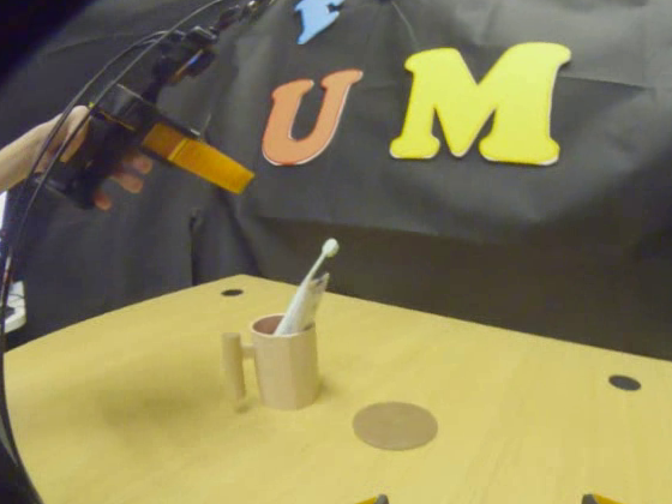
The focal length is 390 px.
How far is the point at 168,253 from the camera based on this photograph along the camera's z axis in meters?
1.188

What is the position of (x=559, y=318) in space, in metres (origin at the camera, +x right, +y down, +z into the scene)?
(0.392, 0.127, 0.586)

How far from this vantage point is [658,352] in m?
0.468

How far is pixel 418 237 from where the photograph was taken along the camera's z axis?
0.744 m

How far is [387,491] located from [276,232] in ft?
2.655

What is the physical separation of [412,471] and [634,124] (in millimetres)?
661

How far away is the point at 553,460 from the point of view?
0.283 metres

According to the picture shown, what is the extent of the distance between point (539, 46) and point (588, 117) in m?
0.213

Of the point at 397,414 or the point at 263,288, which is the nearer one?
the point at 397,414

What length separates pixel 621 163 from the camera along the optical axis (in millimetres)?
486

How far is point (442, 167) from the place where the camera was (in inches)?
27.95

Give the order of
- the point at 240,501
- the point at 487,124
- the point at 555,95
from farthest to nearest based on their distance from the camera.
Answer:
1. the point at 487,124
2. the point at 555,95
3. the point at 240,501

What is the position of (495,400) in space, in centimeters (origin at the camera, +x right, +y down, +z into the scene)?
(19.3, 21.1, 41.9)

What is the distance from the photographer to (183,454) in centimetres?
34.7

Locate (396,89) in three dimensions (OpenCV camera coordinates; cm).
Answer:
(9.3, -41.2, 78.7)

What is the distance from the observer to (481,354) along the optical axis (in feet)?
1.834

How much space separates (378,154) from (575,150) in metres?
0.400

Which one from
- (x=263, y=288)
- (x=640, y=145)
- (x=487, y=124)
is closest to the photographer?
(x=640, y=145)

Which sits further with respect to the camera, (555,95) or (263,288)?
(263,288)

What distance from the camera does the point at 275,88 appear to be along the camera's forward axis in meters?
1.054

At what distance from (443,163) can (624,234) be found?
1.198ft

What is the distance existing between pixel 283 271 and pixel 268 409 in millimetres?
589

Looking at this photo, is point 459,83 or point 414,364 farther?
point 459,83
